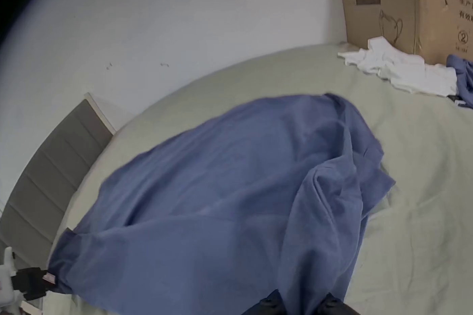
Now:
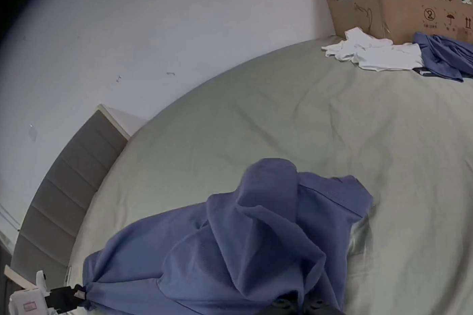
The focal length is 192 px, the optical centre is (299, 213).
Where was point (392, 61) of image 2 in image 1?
[426, 83]
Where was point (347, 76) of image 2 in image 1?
[379, 93]
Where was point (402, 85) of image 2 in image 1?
[441, 116]
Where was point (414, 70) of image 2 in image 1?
[449, 98]
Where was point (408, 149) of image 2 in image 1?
[467, 208]
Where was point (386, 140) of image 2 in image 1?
[444, 193]
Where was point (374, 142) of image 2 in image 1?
[433, 196]
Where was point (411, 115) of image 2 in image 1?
[462, 160]
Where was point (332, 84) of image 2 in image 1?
[365, 101]
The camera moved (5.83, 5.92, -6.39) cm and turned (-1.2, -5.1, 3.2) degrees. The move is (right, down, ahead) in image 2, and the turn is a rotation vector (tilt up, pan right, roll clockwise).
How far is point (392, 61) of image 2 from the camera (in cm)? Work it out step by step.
Match in image 1: (426, 83)
Lens distortion: too large to triangulate
Estimated depth ≈ 30.8 cm
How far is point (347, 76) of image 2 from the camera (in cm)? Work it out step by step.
Match in image 1: (379, 93)
Lens distortion: too large to triangulate
Estimated depth ≈ 33.9 cm
